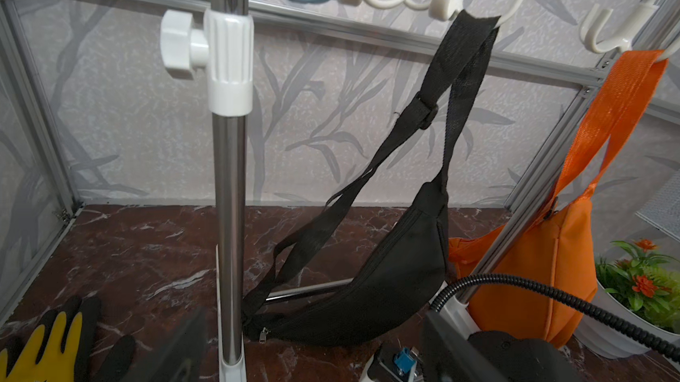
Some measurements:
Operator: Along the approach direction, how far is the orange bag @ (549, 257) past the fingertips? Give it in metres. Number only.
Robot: 0.195
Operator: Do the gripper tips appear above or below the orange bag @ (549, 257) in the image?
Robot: below
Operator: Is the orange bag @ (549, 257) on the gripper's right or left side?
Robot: right
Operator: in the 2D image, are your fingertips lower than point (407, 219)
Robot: yes
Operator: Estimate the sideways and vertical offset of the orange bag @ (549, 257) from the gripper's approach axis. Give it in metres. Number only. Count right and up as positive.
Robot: (0.296, -0.153)
